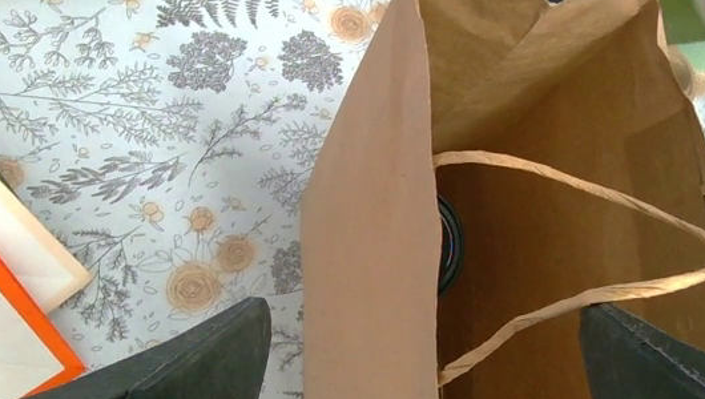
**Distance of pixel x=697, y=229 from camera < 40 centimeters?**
yep

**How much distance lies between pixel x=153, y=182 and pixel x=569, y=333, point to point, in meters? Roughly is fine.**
roughly 0.35 meters

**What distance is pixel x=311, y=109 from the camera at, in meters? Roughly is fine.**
roughly 0.54 meters

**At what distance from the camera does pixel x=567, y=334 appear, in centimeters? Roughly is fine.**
roughly 30 centimeters

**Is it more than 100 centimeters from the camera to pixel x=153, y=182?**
nope

